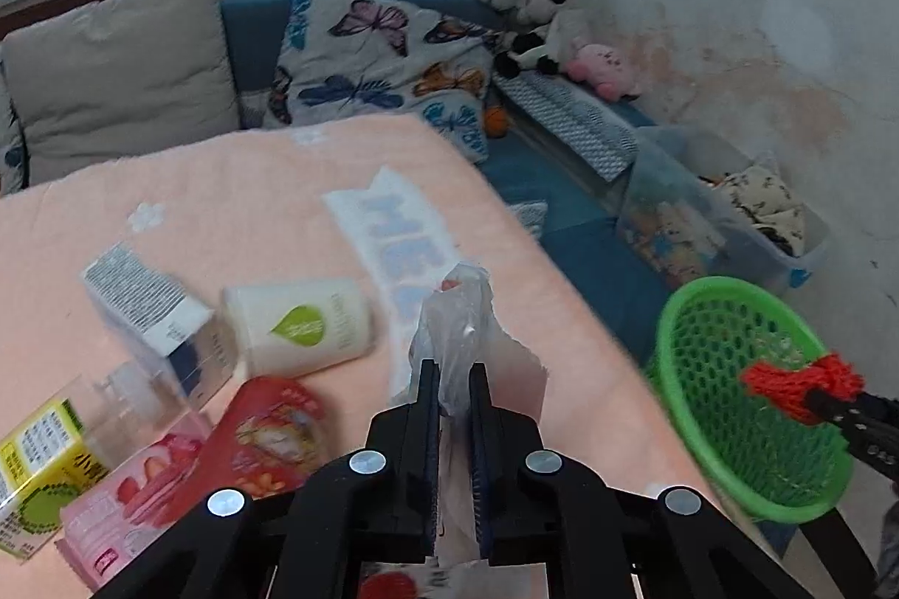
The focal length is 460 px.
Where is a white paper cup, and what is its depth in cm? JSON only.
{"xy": [300, 323], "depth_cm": 24.8}
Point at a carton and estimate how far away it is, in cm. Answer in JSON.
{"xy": [153, 305], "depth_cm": 22.7}
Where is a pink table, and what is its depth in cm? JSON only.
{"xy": [226, 202], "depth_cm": 40.1}
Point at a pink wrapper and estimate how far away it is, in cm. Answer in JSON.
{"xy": [131, 505], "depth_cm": 16.8}
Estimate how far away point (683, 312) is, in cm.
41.1
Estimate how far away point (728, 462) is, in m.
0.479
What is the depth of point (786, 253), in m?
0.668
